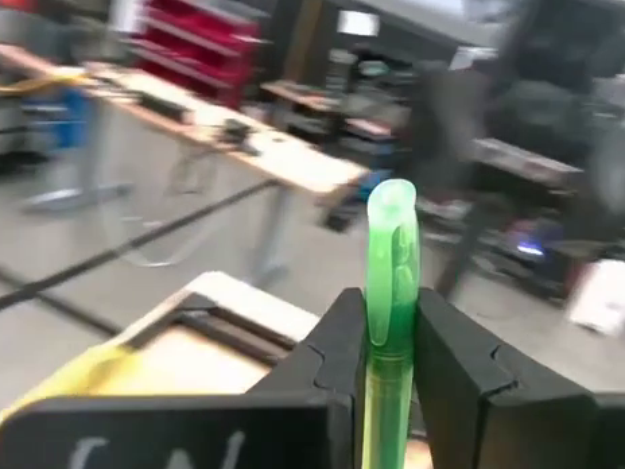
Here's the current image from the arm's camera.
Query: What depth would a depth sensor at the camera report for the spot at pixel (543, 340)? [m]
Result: 3.00 meters.
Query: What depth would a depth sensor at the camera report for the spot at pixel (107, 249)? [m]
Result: 2.41 meters.
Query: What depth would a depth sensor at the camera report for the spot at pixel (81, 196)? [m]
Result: 2.76 meters.
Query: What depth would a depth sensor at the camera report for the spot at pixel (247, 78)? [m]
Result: 4.78 meters.
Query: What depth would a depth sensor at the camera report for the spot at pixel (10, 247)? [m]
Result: 2.19 meters.
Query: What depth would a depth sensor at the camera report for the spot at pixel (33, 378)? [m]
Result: 1.57 meters.
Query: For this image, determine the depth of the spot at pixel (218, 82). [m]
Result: 4.80 meters.
